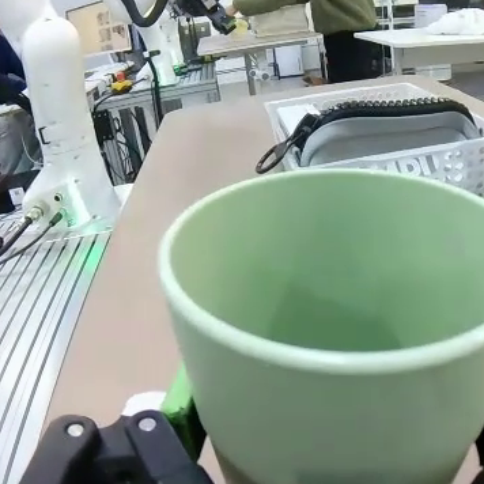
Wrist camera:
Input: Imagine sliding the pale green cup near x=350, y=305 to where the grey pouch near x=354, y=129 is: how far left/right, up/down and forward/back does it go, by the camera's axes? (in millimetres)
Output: 27 to the right / 96 up / 309 forward
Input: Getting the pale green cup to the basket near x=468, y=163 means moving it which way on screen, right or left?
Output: right
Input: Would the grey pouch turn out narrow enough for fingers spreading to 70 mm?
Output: Yes
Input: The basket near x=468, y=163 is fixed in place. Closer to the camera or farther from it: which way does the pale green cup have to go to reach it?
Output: farther
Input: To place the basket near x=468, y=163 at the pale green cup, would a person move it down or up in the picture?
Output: down
